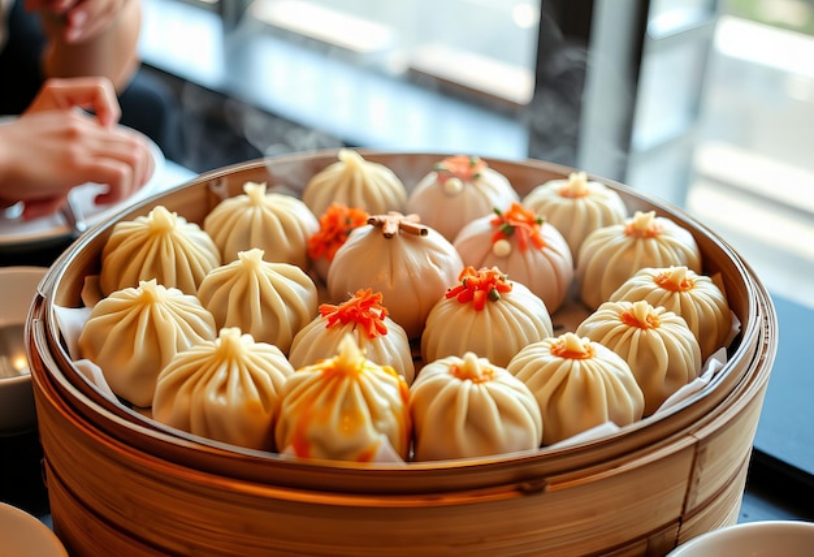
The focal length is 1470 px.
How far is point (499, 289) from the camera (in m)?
0.644
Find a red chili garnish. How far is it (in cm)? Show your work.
Location: (480, 286)
Endpoints: (446, 293), (510, 283)
Apparent size = sqrt((510 - 446)^2 + (293 - 283)^2) = 65 px
Real size ≈ 2.8 cm
Distance = focal length * real size / apparent size = 1470 * 2.8 / 65 = 63.3 cm
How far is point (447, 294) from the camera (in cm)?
65.4
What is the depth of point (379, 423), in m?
0.558
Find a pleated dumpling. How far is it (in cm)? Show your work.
Location: (224, 391)
Endpoints: (154, 397), (293, 372)
Apparent size = sqrt((293 - 154)^2 + (397 - 372)^2) = 141 px
Real size ≈ 5.7 cm
Distance = focal length * real size / apparent size = 1470 * 5.7 / 141 = 59.4 cm
